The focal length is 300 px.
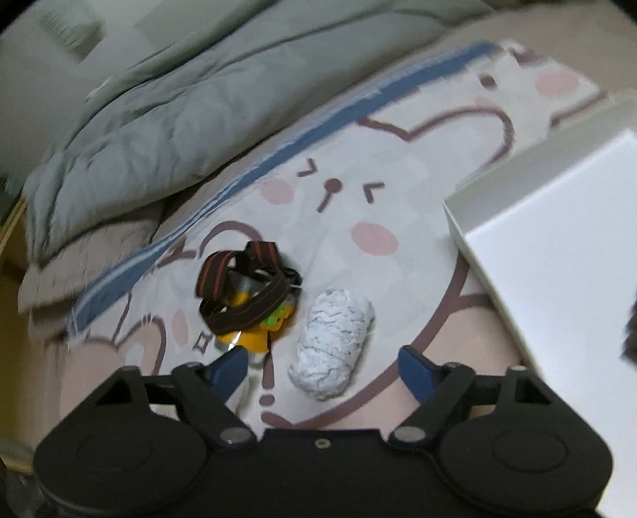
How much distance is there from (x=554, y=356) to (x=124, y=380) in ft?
0.744

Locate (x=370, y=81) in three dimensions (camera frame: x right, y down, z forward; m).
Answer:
(0.075, -0.316, 0.404)

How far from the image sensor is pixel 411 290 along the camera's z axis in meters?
0.224

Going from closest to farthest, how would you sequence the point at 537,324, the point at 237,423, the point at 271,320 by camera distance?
the point at 237,423 < the point at 537,324 < the point at 271,320

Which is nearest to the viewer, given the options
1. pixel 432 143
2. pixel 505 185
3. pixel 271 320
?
pixel 505 185

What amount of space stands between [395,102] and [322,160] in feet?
0.400

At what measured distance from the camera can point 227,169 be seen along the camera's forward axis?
48.6 centimetres

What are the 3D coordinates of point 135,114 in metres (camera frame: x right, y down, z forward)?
(-0.400, -0.343, 0.467)

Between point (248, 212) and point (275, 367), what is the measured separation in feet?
0.579

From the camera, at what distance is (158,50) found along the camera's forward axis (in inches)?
24.66

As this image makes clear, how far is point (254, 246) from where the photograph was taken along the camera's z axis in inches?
10.54

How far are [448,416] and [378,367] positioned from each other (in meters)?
0.150

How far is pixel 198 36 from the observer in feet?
1.641

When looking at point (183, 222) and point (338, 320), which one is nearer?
point (338, 320)

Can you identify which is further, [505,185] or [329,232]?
[329,232]

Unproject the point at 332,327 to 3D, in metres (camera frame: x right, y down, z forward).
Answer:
(0.006, 0.035, 0.202)

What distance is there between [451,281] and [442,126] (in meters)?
0.179

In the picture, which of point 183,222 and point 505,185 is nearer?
point 505,185

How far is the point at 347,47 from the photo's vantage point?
1.271 feet

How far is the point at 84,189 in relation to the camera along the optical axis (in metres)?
0.402

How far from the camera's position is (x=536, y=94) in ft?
0.764

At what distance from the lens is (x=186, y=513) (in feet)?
0.107

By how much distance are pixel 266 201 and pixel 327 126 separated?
0.135 m
